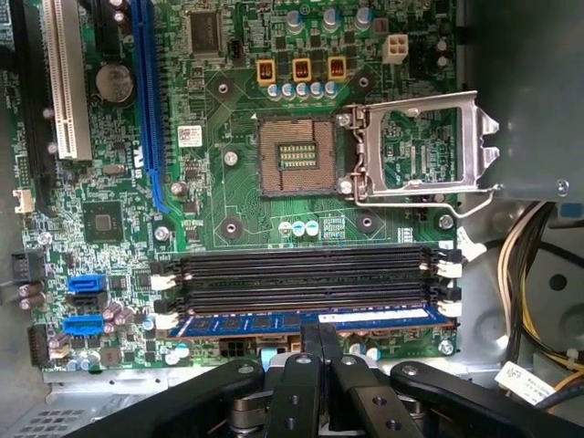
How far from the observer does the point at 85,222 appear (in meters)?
0.201

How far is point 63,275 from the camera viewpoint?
20.6 cm

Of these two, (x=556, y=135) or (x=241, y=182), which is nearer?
(x=556, y=135)

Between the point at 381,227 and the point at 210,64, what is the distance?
12.8cm

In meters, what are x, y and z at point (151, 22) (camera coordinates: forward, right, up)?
(0.186, -0.073, 0.105)

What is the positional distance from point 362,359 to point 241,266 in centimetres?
9.6

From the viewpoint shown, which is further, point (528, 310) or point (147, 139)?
point (528, 310)

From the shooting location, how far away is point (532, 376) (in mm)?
179

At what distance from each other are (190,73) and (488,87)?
0.154 metres

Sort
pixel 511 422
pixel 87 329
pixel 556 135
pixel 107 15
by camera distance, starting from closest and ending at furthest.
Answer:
pixel 511 422 < pixel 556 135 < pixel 107 15 < pixel 87 329

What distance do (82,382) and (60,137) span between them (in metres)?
0.149

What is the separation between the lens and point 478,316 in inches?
8.47

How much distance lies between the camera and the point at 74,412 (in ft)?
0.667

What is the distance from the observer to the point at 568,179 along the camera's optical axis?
0.127 metres

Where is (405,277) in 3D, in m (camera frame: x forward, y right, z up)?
(0.200, 0.063, -0.031)

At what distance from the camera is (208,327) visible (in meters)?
0.183

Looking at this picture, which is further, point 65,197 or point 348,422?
point 65,197

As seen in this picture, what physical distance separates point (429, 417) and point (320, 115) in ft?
0.482

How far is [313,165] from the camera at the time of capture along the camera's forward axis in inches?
7.70

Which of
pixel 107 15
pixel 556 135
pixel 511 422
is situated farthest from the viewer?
pixel 107 15

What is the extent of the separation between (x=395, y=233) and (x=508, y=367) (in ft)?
0.292

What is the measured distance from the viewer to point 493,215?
0.679 feet

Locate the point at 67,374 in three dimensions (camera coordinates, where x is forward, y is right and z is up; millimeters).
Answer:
(221, -140, -94)
